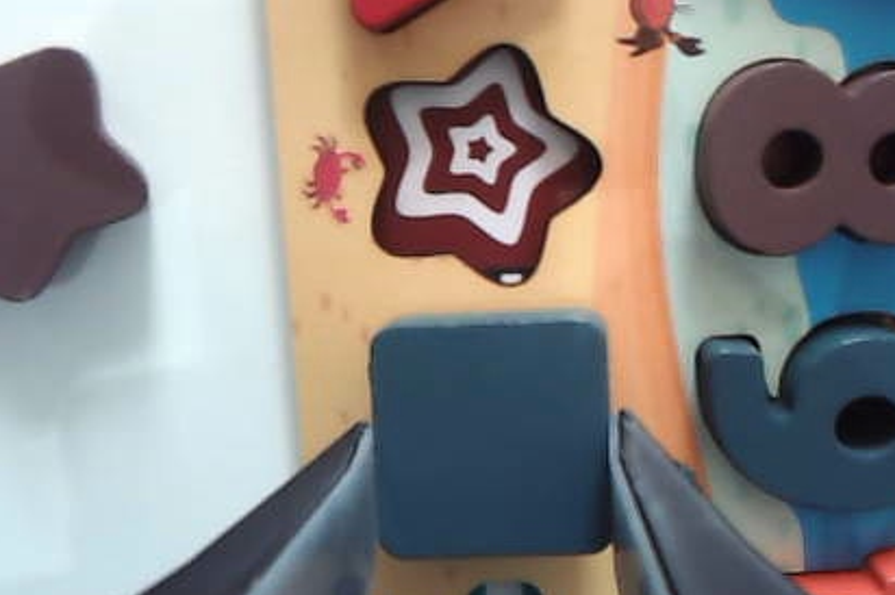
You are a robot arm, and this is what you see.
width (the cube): 3cm
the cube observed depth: 13cm
